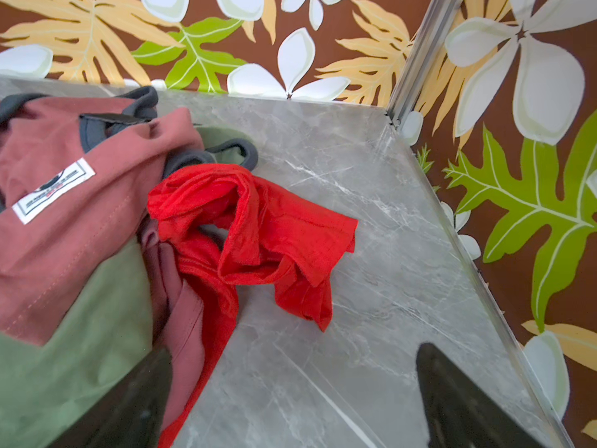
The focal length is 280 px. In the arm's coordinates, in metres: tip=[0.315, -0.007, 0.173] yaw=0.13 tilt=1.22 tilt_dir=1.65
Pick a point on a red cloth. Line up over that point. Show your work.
Red cloth: at (288, 241)
Spot straight below the gripper: (262, 427)
Offset right in the image ≈ 0.014 m
Offset up in the image ≈ 0.122 m
Image right, in the arm's axes = (cos(yaw), sin(yaw)) = (cos(0.13), sin(0.13)) = (0.992, 0.130)
Image up, in the arm's axes = (-sin(yaw), cos(yaw)) = (-0.130, 0.992)
Move = offset right × image right + offset up × image up = 0.014 × (0.992, 0.130) + 0.122 × (-0.130, 0.992) = (-0.002, 0.123) m
Target = tip + move = (0.315, -0.007) + (-0.002, 0.123) = (0.313, 0.116) m
Length of the move = √((-0.002)² + 0.123²) = 0.123 m
Lined up before the move (within 0.02 m)? 0.123 ≥ 0.02, so no
